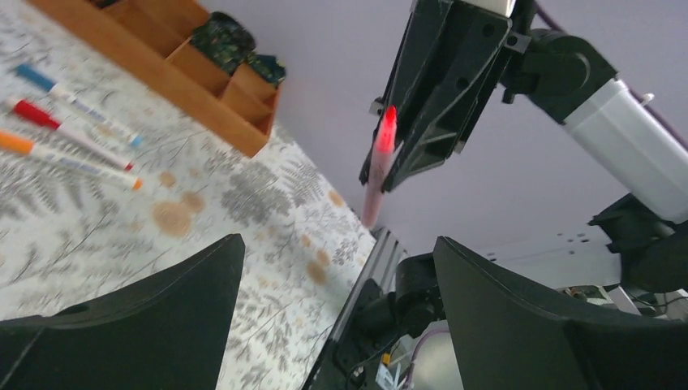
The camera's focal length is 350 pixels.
Work out how far the point at (578,98) is from the camera's viewpoint. Measure in mm.

roughly 292 millimetres

What is the depth value of the point at (265,307) in mm?

roughly 410 millimetres

Looking at this photo, what's the depth of the point at (383,138) in mm?

roughly 177 millimetres

I need to know which of the point at (228,47) and the point at (232,209) is farther from the camera.

the point at (228,47)

Depth order question: does the point at (410,97) come after the point at (462,218) going away from the camera? (Y/N)

N

Estimate, in the real 3D scene, the distance from the point at (462,218) to the point at (578,98). Measure in mm.

roughly 489 millimetres

How far apart, point to point, are the point at (232,209) and the point at (228,47) in mm?

roughly 296 millimetres

